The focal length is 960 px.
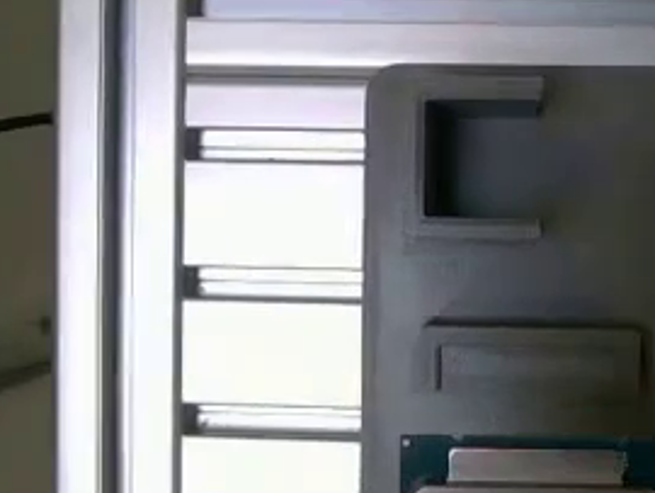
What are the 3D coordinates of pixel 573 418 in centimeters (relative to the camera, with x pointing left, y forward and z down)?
(-6.7, 25.6, 4.7)

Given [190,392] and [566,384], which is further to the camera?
[190,392]

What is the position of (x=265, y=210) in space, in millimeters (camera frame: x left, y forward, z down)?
(17, 279, -10)

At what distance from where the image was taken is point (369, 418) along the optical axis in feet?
0.877

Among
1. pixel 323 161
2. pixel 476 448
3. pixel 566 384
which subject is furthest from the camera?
pixel 323 161

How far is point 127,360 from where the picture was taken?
0.290 metres

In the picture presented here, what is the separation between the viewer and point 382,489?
266 millimetres

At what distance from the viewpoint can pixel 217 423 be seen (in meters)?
0.285

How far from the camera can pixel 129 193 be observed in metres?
0.292

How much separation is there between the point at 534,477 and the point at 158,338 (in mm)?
154

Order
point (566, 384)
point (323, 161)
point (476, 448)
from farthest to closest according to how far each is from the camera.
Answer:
point (323, 161), point (566, 384), point (476, 448)

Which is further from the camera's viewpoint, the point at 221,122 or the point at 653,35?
the point at 221,122

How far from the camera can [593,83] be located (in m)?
0.257

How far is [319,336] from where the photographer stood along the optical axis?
27.7 centimetres

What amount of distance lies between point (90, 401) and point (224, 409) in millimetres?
38

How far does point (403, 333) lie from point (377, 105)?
0.064 meters

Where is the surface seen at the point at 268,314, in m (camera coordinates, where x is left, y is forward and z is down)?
(0.016, 0.280, 0.020)

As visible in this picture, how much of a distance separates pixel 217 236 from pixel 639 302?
12.1 cm

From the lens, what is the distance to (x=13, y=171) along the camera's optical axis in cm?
118.3

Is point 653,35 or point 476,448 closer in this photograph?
point 476,448

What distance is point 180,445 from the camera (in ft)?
0.937

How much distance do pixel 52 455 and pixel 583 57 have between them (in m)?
1.041

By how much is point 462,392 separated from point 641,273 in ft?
0.193
